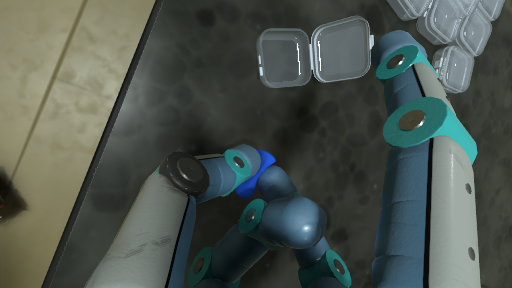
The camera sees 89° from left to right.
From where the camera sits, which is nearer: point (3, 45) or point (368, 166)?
point (368, 166)

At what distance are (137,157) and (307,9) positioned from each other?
14.3 centimetres

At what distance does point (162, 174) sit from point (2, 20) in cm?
57.1

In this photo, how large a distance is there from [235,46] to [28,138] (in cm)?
49.1

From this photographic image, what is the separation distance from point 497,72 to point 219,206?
31.1 centimetres

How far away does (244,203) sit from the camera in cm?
17.1

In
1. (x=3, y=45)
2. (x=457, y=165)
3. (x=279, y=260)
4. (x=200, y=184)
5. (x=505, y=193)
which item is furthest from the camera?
(x=3, y=45)

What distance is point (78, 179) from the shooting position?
0.493 m

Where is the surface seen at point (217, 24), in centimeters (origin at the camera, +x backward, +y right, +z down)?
(-15.3, -2.3, -7.0)

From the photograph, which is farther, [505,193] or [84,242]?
[505,193]

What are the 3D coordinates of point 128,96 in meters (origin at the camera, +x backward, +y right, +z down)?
(-0.138, -0.068, -0.025)

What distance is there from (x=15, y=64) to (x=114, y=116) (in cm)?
45.5

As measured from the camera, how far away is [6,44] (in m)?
0.434

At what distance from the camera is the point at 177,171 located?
0.234ft

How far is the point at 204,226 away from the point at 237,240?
7.8 centimetres

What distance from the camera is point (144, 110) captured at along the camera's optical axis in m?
0.142

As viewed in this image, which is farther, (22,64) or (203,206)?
(22,64)

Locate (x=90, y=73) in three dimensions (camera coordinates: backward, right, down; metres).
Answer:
(-0.484, -0.307, -0.131)

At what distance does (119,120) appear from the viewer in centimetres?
13.8

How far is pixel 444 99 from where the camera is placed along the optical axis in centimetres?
6.3

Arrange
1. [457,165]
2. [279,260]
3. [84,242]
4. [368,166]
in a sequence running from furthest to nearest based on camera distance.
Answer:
1. [368,166]
2. [279,260]
3. [84,242]
4. [457,165]

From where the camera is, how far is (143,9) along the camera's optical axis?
0.507 meters

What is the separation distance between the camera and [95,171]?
0.446 ft
